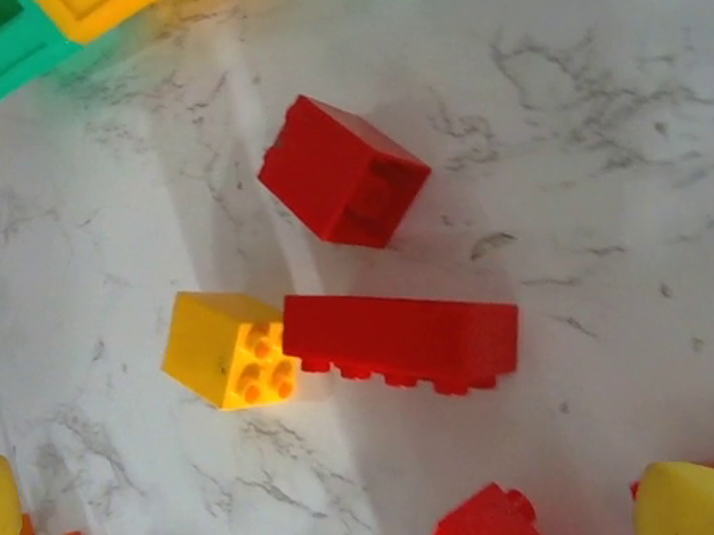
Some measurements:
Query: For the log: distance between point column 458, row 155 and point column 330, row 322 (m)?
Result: 0.066 meters or so.
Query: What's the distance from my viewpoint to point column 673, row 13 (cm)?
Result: Roughly 16.0 centimeters.
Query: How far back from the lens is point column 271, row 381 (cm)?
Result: That's 22.4 centimeters.
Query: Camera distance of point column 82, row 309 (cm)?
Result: I'd estimate 33.4 centimeters.
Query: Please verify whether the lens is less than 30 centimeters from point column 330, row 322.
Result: Yep
